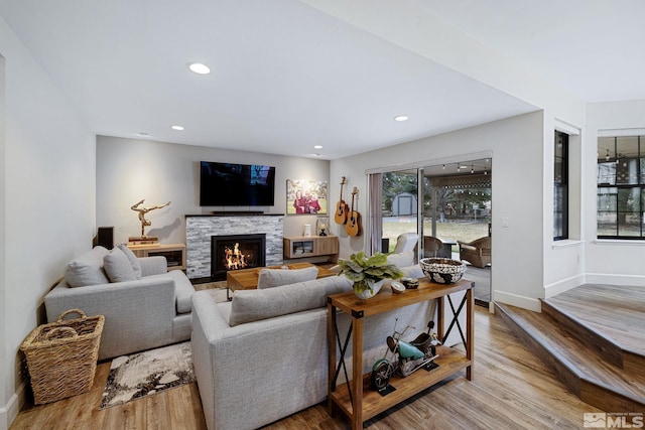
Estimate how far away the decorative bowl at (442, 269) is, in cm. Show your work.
Endpoints: (420, 267), (466, 268)
Physical span ≈ 34.5 cm
Span in the image = √((466 − 420)² + (268 − 267)²) = 46 px
Focal length ≈ 280 px
Distance = focal length × physical span / span in the image = 280 × 34.5 / 46 = 210.0 cm
